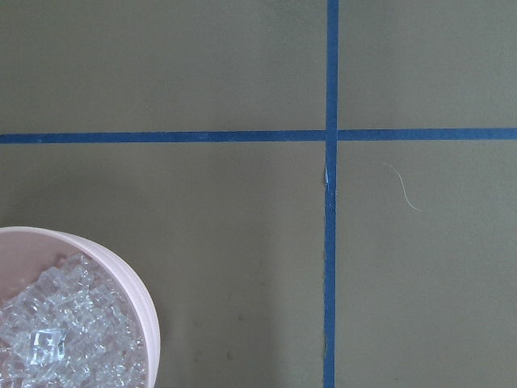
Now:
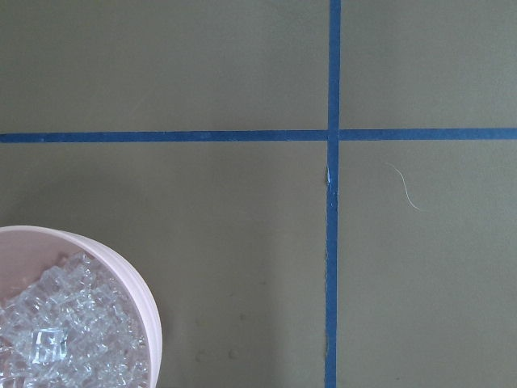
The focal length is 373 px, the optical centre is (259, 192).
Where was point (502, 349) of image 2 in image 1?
[500, 349]
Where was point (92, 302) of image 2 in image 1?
[90, 303]
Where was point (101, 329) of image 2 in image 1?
[99, 330]
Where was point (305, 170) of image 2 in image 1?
[303, 170]
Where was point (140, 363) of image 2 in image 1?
[138, 364]
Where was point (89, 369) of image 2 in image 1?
[87, 370]
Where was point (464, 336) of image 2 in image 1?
[463, 337]
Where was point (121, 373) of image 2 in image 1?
[119, 373]
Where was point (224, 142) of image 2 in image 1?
[222, 143]
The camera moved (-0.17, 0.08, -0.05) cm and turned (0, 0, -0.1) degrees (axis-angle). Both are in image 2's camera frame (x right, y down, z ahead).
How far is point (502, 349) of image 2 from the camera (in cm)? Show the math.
Same point in image 1: (500, 349)
Lens distortion: small
Without the rotation = (500, 349) rotated by (0, 0, 0.1) degrees = (500, 349)
Disparity in x = 500 − 502 = -2 px, too small to triangulate
Estimated depth ≈ 33.1 cm
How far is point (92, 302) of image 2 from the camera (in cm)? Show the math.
Same point in image 1: (90, 303)
Lens distortion: small
Without the rotation = (90, 303) rotated by (0, 0, 0.1) degrees = (90, 303)
Disparity in x = 90 − 92 = -2 px, too small to triangulate
Estimated depth ≈ 32.4 cm
